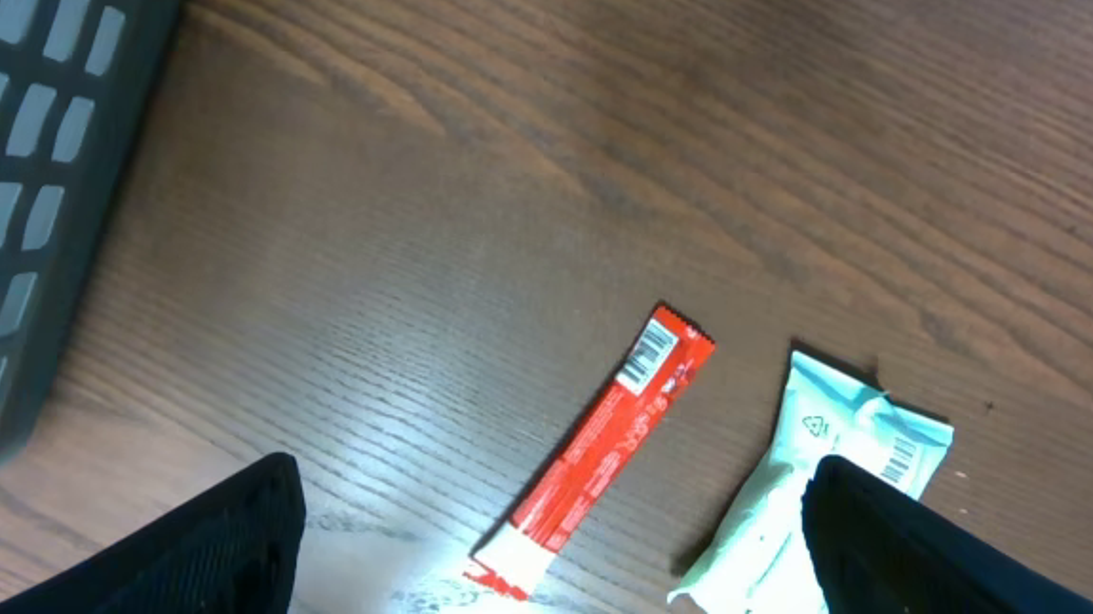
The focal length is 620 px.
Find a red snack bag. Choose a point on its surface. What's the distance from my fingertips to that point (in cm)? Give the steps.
Where the fingertips would meet: pixel (541, 491), depth: about 9.5 cm
Red snack bag: pixel (671, 348), depth: about 28.4 cm
Ahead = object depth - fingertip depth = 28.4 - 9.5 = 18.9 cm
Right of the fingertips: about 5.8 cm
Down from the fingertips: about 0.1 cm
Straight-line distance = sqrt(ahead^2 + right^2 + down^2) = sqrt(18.9^2 + 5.8^2 + 0.1^2) = 19.8 cm
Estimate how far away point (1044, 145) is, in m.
0.287
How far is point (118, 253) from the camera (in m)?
0.291
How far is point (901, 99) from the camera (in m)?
0.287
